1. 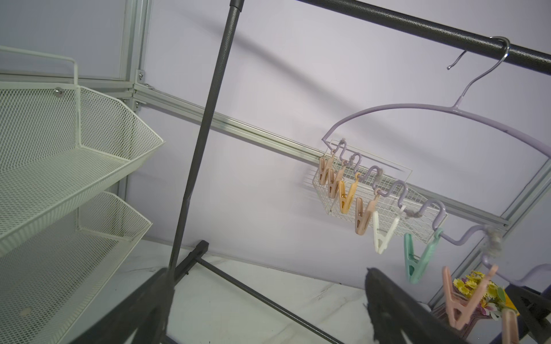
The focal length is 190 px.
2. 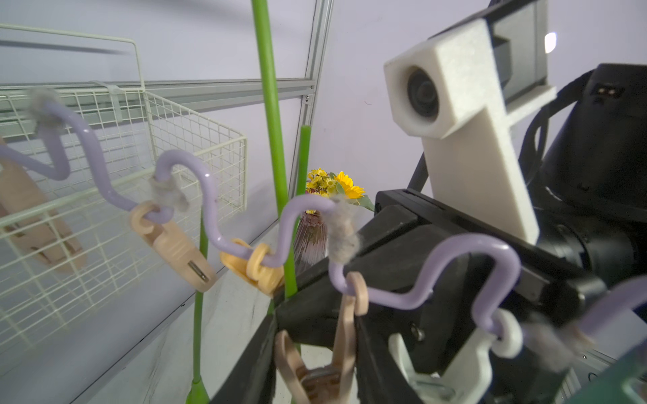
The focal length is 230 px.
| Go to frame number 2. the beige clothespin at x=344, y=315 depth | 0.08 m |
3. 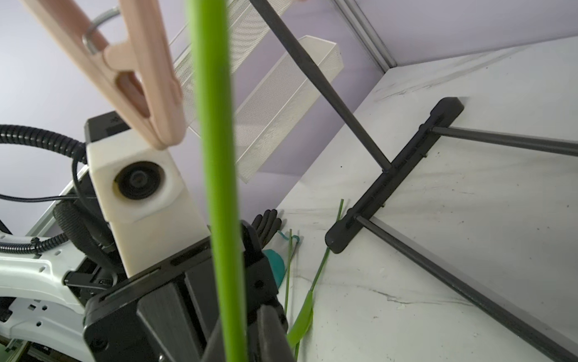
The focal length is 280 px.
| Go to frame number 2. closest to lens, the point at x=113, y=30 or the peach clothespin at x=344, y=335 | The peach clothespin at x=344, y=335 |
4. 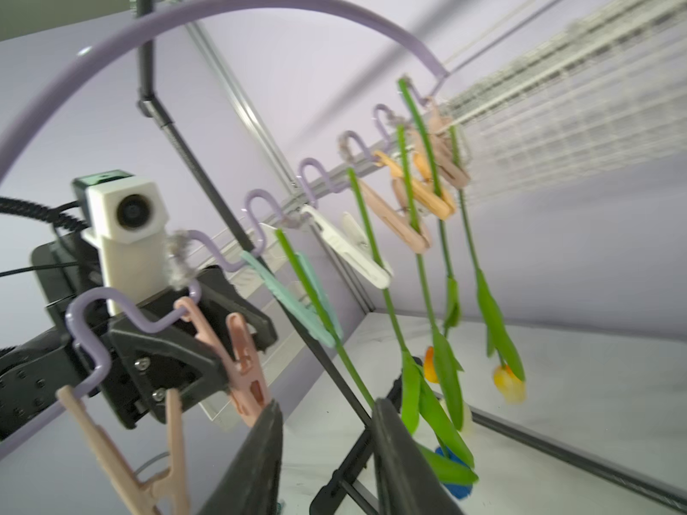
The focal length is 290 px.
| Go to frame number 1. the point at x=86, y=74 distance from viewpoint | 0.33 m |
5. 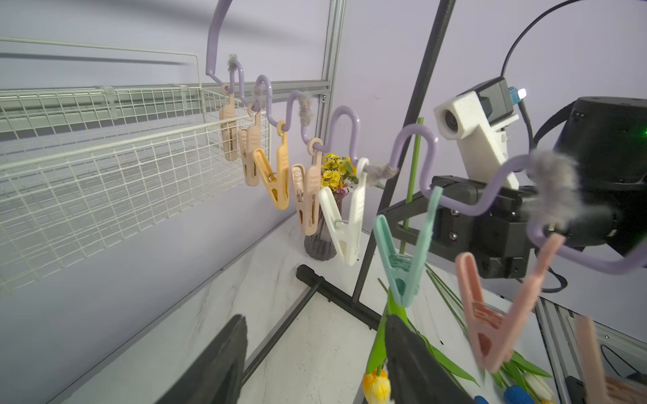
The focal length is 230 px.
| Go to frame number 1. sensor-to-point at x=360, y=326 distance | 0.57 m |
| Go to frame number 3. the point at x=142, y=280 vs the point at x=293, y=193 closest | The point at x=142, y=280 |
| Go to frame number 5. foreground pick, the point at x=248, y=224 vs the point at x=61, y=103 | The point at x=61, y=103 |
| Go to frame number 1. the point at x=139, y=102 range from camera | 0.46 m |
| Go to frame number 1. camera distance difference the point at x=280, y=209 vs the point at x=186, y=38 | 0.17 m |
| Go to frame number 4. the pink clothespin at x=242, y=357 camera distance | 0.17 m |
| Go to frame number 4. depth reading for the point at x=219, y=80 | 0.71 m |
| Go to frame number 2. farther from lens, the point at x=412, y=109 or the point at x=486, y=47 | The point at x=412, y=109 |
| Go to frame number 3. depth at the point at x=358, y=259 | 0.46 m |
